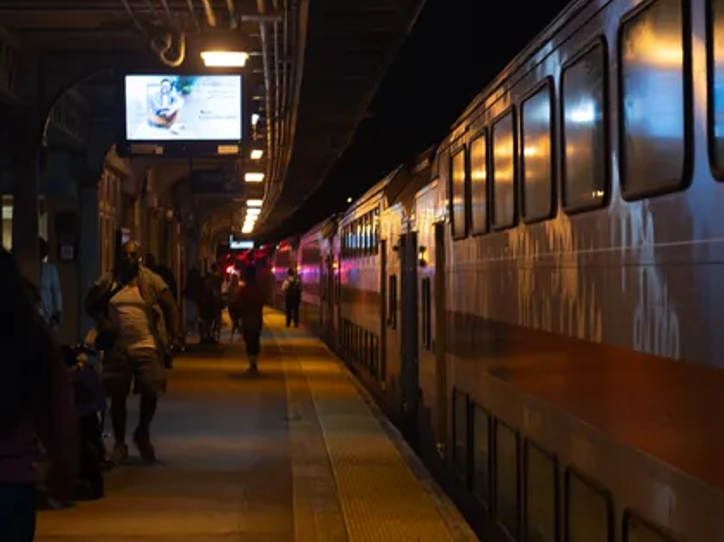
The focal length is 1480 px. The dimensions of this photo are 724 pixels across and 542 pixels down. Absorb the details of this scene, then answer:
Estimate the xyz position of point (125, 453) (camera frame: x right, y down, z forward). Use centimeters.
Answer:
(-197, 152, 1238)

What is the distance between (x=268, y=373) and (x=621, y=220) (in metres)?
19.0

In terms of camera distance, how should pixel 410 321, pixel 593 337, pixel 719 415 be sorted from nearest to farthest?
pixel 719 415
pixel 593 337
pixel 410 321

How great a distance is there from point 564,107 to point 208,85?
13.1 meters

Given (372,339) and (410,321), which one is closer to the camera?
(410,321)

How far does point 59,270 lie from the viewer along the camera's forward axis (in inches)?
887

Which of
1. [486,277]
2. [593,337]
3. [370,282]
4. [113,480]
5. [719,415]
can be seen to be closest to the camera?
[719,415]

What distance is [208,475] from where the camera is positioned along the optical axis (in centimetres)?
1195

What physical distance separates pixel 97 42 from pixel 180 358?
10808 millimetres

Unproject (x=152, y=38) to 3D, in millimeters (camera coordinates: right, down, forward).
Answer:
(-2251, -2503, 15862)

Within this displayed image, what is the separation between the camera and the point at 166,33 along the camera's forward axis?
1574cm

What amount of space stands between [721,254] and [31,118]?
14.1 meters

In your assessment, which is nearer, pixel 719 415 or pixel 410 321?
pixel 719 415

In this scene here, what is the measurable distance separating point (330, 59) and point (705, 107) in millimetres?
12063

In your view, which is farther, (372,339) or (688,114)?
(372,339)

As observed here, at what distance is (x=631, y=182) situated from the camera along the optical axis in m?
4.76

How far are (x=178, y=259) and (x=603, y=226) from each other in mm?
33947

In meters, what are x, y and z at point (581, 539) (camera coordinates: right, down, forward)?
(0.85, 1.04, 5.73)

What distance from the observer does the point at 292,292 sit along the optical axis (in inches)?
1890

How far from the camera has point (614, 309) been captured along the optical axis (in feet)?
16.3

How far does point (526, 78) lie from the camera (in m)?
7.05

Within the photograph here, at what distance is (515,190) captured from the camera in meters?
7.21

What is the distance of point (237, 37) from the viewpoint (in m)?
15.5
